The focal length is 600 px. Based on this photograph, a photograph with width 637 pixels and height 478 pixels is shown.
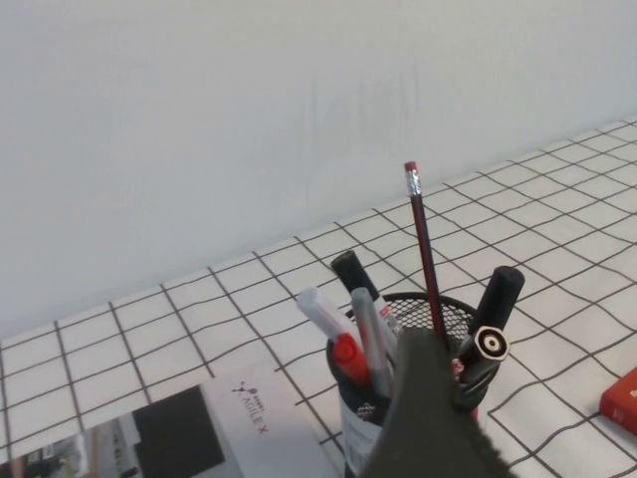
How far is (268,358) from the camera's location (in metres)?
0.453

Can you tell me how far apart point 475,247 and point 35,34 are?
401mm

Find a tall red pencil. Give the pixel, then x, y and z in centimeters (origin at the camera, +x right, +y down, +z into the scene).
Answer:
[425,250], at (6.2, 0.2, 33.0)

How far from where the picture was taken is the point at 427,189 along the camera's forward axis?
2.199 feet

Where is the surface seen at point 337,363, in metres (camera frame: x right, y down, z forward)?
(0.012, 0.056, 0.286)

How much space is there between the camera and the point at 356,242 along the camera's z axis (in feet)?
1.940

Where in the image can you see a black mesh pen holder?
[362,424]

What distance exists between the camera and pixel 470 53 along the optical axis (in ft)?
2.026

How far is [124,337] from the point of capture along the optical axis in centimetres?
49.5

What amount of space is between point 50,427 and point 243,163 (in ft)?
0.899

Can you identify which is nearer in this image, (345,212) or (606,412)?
(606,412)

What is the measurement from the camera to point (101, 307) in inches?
21.11

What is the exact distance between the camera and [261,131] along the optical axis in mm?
555

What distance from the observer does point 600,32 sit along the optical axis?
2.242 ft

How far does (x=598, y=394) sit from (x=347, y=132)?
12.92 inches

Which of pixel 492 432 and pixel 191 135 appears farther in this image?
pixel 191 135

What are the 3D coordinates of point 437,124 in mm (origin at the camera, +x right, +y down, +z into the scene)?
(133, -129, 642)

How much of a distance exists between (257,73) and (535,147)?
37.3 cm
